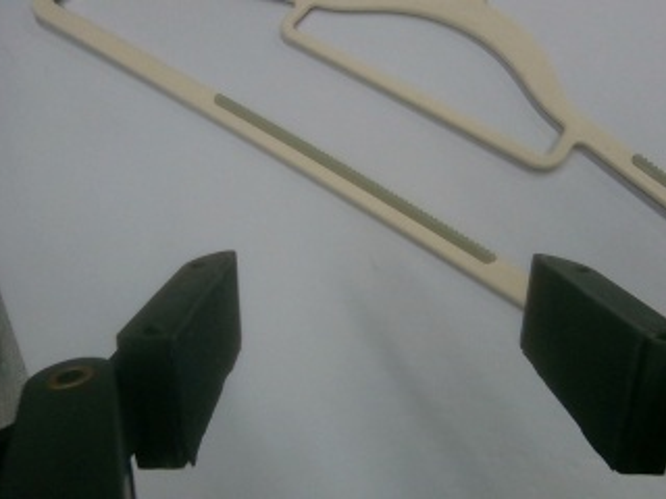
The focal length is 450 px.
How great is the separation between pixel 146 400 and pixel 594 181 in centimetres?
19.3

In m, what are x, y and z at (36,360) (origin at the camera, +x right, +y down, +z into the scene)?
(-0.119, 0.045, 0.183)

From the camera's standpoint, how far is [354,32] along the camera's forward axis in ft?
0.756

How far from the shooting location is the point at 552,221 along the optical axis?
0.186m

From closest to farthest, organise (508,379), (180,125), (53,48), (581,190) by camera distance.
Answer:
1. (508,379)
2. (581,190)
3. (180,125)
4. (53,48)

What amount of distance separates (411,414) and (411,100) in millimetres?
139

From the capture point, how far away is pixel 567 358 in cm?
8.5

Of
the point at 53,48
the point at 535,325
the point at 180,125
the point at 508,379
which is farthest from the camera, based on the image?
the point at 53,48

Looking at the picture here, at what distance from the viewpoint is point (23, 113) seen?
0.229 m

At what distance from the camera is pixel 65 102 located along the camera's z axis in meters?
0.229

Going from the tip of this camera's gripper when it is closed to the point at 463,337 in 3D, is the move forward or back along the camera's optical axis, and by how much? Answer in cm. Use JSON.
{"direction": "forward", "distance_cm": 6.0}

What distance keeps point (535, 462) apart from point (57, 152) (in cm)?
24.4

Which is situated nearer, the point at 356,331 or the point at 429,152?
the point at 356,331

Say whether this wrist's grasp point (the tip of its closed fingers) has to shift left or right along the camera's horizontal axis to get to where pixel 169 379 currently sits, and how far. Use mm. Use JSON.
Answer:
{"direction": "left", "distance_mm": 35}

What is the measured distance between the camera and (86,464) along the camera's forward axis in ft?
0.167

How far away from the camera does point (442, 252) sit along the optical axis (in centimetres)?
18.2

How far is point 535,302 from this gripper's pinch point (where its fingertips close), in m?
0.037

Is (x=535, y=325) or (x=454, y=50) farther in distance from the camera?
(x=454, y=50)

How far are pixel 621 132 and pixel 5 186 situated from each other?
284 millimetres

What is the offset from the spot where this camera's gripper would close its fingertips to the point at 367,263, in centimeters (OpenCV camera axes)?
(0.3, -0.1, 7.4)

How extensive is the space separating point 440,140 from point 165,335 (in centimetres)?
16.7

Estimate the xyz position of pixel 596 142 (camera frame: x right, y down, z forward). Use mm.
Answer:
(115, -47, 195)

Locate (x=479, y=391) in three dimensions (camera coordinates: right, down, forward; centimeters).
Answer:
(5.4, 5.2, 16.5)

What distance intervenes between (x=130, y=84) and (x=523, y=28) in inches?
7.87

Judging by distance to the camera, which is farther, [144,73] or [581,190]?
[144,73]

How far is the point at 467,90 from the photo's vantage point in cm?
21.3

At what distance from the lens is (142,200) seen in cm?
20.5
